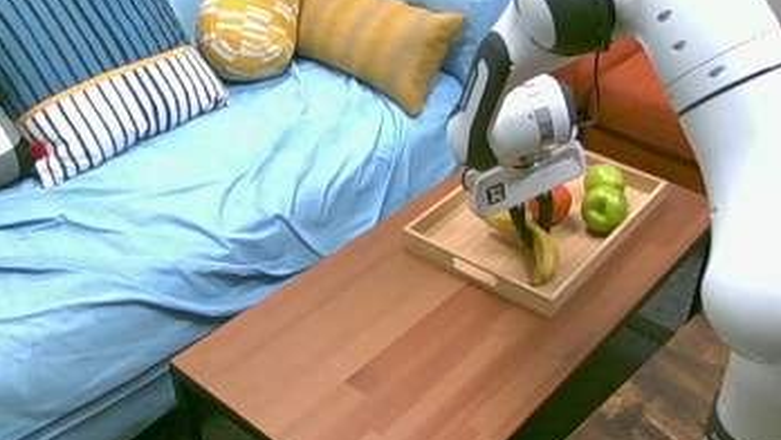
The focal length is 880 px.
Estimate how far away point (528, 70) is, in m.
1.038
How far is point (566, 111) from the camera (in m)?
1.196
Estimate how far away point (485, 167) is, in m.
1.187
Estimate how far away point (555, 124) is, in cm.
119.5
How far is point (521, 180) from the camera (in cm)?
136.0
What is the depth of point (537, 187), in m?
1.377
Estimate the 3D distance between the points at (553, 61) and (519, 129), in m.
0.166
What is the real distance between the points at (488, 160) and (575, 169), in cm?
26.7
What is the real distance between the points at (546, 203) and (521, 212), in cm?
4.5
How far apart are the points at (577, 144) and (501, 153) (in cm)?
23.4
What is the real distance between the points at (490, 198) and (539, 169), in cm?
9.2
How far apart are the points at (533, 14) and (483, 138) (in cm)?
20.4
